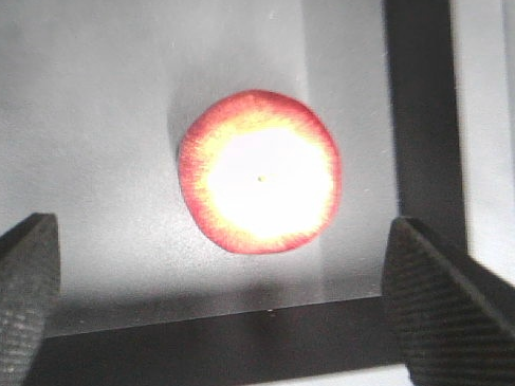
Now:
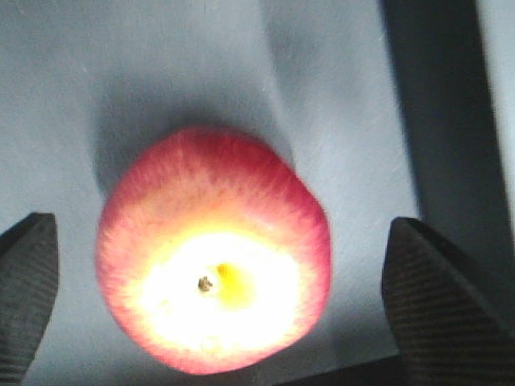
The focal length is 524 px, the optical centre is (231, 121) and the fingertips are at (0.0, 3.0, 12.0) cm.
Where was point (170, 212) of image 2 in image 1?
[245, 128]
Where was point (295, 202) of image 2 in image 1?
[324, 136]
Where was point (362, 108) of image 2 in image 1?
[365, 102]
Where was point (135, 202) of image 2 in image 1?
[220, 122]
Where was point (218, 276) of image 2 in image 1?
[270, 175]
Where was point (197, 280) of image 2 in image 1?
[257, 176]
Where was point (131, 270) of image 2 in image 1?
[214, 163]
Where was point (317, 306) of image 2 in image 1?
[331, 209]
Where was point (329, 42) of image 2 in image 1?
[347, 53]
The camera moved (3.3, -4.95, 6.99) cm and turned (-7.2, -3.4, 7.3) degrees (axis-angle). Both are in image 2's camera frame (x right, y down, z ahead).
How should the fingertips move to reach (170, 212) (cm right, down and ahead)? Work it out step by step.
In image 1: (245, 128)
Lens distortion: small
Corrected for the turn = (245, 128) rotated by (7.2, 3.4, -7.3) degrees = (273, 58)
Disparity in y = 58 - 212 = -154 px
Pixels from centre = 58 - 121 = -63 px
Depth = (focal length × move down - pixels from centre × move ahead) / disparity = (524 × (-4.95) - (-63) × 6.99) / (-154) = (-2593.8 - (-440.37)) / (-154) = -2153.43 / (-154) = 14.0 cm
Right of the camera = (x - centre x) × depth / focal length = (170 - 231) × 14.0 / 524 = -1.6 cm
Down from the camera = (y - centre y) × depth / focal length = (212 - 121) × 14.0 / 524 = 2.4 cm
Offset = (right, down, depth) - fingertips = (-1.6, 2.4, 14.0) - (0.0, 3.0, 12.0) = (-1.6, -0.6, 2.0) cm
Would the fingertips close on that exact spot? no
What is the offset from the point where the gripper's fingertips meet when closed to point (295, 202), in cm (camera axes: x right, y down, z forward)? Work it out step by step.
In image 1: (324, 136)
Lens distortion: small
Corrected for the turn = (324, 136) rotated by (7.2, 3.4, -7.3) degrees = (354, 56)
Disparity in y = 56 - 202 = -146 px
Pixels from centre = 56 - 121 = -65 px
Depth = (focal length × move down - pixels from centre × move ahead) / disparity = (524 × (-4.95) - (-65) × 6.99) / (-146) = (-2593.8 - (-454.35)) / (-146) = -2139.45 / (-146) = 14.7 cm
Right of the camera = (x - centre x) × depth / focal length = (295 - 231) × 14.7 / 524 = 1.8 cm
Down from the camera = (y - centre y) × depth / focal length = (202 - 121) × 14.7 / 524 = 2.3 cm
Offset = (right, down, depth) - fingertips = (1.8, 2.3, 14.7) - (0.0, 3.0, 12.0) = (1.8, -0.7, 2.7) cm
Would the fingertips close on that exact spot? no
